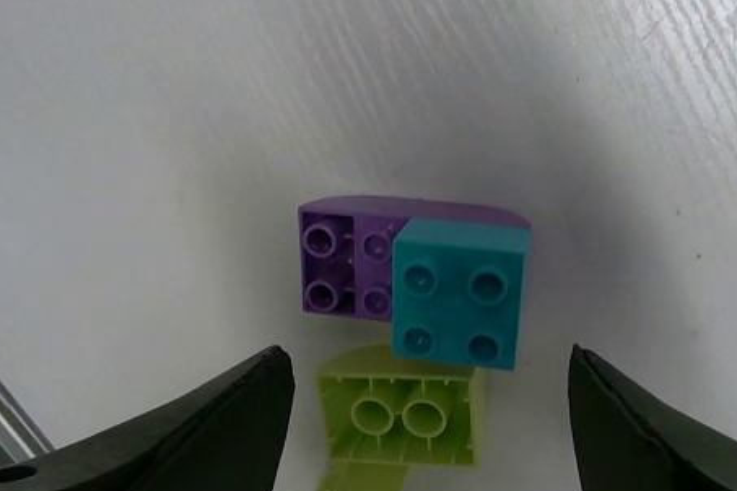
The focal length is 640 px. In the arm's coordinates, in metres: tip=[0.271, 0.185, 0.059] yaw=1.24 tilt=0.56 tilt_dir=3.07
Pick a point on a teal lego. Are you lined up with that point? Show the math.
Teal lego: at (459, 291)
Going straight down, the gripper lands at: (436, 345)
Error right in the picture ≈ 0.006 m
Error up in the picture ≈ 0.015 m
Picture right, in the arm's axes = (cos(yaw), sin(yaw)) = (cos(1.24), sin(1.24)) = (0.325, 0.946)
Picture up, in the arm's axes = (-sin(yaw), cos(yaw)) = (-0.946, 0.325)
Move = error right × picture right + error up × picture up = 0.006 × (0.325, 0.946) + 0.015 × (-0.946, 0.325) = (-0.012, 0.011) m
Target = tip + move = (0.271, 0.185) + (-0.012, 0.011) = (0.259, 0.196) m
Distance to move = √((-0.012)² + 0.011²) = 0.016 m
Lined up (within 0.02 m)? 0.016 < 0.02, so yes
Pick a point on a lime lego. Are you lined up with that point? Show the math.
Lime lego: at (402, 408)
Going straight down, the gripper lands at: (436, 345)
Error right in the picture ≈ -0.015 m
Error up in the picture ≈ -0.031 m
Picture right, in the arm's axes = (cos(yaw), sin(yaw)) = (cos(1.24), sin(1.24)) = (0.325, 0.946)
Picture up, in the arm's axes = (-sin(yaw), cos(yaw)) = (-0.946, 0.325)
Move = error right × picture right + error up × picture up = -0.015 × (0.325, 0.946) + (-0.031) × (-0.946, 0.325) = (0.024, -0.024) m
Target = tip + move = (0.271, 0.185) + (0.024, -0.024) = (0.295, 0.161) m
Distance to move = √(0.024² + (-0.024)²) = 0.034 m
Lined up (within 0.02 m)? 0.034 ≥ 0.02, so no
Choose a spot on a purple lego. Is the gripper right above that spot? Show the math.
Purple lego: at (337, 260)
Going straight down, the gripper lands at: (436, 345)
Error right in the picture ≈ -0.033 m
Error up in the picture ≈ 0.013 m
Picture right, in the arm's axes = (cos(yaw), sin(yaw)) = (cos(1.24), sin(1.24)) = (0.325, 0.946)
Picture up, in the arm's axes = (-sin(yaw), cos(yaw)) = (-0.946, 0.325)
Move = error right × picture right + error up × picture up = -0.033 × (0.325, 0.946) + 0.013 × (-0.946, 0.325) = (-0.023, -0.027) m
Target = tip + move = (0.271, 0.185) + (-0.023, -0.027) = (0.248, 0.158) m
Distance to move = √((-0.023)² + (-0.027)²) = 0.035 m
Lined up (within 0.02 m)? 0.035 ≥ 0.02, so no
